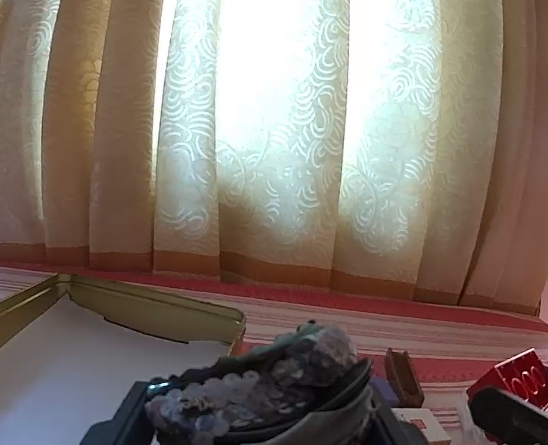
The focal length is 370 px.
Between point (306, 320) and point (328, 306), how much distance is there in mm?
67

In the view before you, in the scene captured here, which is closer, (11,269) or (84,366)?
(84,366)

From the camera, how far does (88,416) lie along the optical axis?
0.19m

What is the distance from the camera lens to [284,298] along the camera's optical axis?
0.49 m

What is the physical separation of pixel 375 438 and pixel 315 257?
17.21 inches

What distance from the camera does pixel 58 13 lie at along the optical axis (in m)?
0.36

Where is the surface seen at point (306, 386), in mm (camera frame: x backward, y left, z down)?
(-87, -9, 42)

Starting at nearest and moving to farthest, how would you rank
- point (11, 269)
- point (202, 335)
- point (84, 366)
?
1. point (84, 366)
2. point (202, 335)
3. point (11, 269)

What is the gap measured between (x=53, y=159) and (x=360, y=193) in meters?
0.43

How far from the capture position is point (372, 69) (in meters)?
0.48

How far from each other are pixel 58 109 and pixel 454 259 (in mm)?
638

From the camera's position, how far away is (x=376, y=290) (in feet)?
1.81

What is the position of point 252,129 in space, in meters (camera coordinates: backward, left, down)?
(-0.492, 0.028, -0.130)

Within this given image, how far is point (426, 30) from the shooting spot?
0.45 metres

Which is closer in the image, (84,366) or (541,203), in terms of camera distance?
(84,366)

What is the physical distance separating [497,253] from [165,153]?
56.5 cm

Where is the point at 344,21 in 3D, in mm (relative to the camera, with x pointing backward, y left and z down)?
(-431, -95, -276)

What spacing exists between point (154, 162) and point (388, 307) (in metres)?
0.39

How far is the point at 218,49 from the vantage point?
17.04 inches

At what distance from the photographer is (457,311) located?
56.0cm

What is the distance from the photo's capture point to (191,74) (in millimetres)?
414

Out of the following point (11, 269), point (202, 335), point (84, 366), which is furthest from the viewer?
point (11, 269)

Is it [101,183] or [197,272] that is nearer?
[101,183]
